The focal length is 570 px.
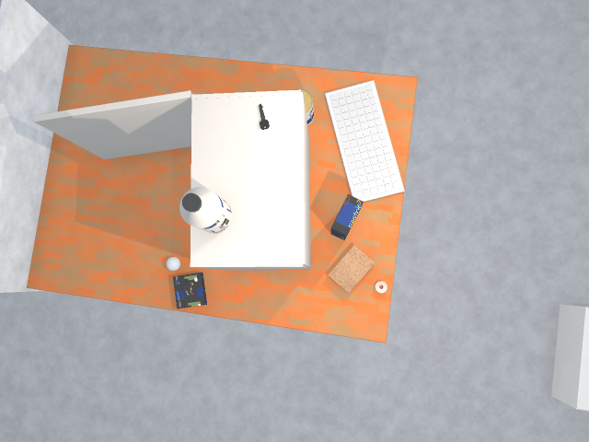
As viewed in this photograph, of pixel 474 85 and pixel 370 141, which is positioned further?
pixel 474 85

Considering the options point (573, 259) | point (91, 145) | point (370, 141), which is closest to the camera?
point (91, 145)

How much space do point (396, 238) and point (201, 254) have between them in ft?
1.85

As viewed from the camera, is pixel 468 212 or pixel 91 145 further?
pixel 468 212

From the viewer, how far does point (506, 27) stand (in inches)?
95.10

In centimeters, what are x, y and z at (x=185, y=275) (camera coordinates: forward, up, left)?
(144.9, -14.1, 28.1)

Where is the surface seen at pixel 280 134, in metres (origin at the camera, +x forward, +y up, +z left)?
(1.113, 0.168, 0.028)

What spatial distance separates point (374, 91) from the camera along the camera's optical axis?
4.864 ft

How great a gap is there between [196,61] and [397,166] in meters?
0.61

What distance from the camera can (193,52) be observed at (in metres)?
2.49

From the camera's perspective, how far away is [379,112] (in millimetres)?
1476

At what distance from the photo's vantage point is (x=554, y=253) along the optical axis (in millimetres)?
2311

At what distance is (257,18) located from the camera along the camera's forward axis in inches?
97.91

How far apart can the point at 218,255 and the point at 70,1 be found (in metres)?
2.01

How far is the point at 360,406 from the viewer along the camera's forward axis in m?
2.29

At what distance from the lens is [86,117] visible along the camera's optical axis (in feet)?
3.83

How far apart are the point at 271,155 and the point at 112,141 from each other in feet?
1.56

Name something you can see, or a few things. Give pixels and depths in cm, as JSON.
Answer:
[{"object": "bottle", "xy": [205, 210], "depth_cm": 93.9}, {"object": "box", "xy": [352, 269], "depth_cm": 142.0}, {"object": "keyboard", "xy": [364, 142], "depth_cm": 147.1}]
